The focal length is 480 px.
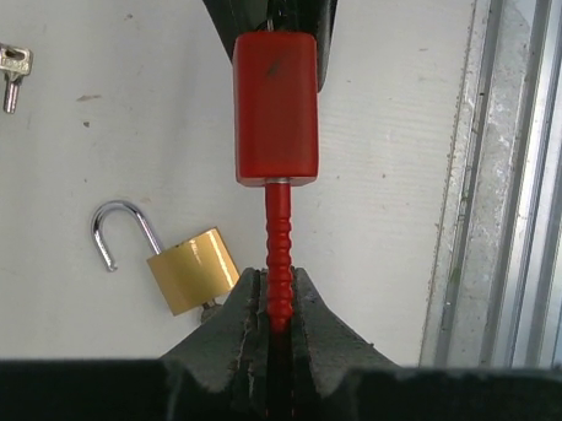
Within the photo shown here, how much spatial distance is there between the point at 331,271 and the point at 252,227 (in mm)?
59

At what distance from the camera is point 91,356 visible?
30.9cm

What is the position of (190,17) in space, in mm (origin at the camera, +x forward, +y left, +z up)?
(303, 57, 121)

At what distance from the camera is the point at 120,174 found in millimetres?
306

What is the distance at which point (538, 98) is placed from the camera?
1.029ft

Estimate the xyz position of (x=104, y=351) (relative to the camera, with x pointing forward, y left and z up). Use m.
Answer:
(0.309, 0.114, -0.092)

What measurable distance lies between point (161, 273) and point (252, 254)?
0.189ft

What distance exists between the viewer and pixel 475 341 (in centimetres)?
31.8

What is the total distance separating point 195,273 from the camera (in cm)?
29.4

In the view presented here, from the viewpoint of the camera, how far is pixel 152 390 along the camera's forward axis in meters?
0.033

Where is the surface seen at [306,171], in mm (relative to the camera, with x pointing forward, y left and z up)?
(103, -5, 8)

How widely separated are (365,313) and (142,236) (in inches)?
5.97

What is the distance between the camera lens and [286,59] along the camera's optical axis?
103 mm

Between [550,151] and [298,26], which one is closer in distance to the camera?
[298,26]

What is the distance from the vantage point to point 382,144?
1.014ft

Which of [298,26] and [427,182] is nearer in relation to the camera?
[298,26]

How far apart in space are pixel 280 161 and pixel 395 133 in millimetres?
222

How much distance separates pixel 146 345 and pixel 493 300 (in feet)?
0.755

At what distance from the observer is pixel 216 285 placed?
29.4cm

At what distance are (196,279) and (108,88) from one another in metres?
0.132

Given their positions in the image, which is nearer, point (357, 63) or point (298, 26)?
point (298, 26)
